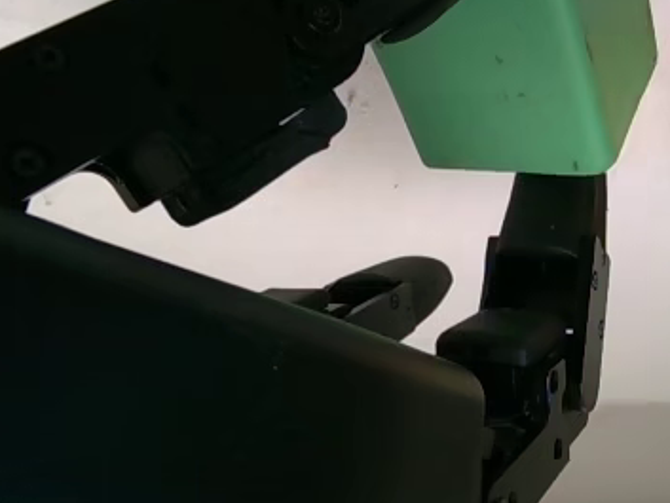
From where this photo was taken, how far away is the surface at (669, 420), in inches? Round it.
The depth is 33 inches.

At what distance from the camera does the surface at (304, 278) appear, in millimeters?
Close to 466 millimeters.

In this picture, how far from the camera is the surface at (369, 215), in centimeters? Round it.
Somewhere near 39 centimeters.

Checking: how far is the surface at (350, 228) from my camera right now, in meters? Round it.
The surface at (350, 228) sits about 0.40 meters away.

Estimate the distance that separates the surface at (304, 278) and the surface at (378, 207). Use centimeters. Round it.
Roughly 10 centimeters in a straight line.

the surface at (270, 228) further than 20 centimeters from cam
yes

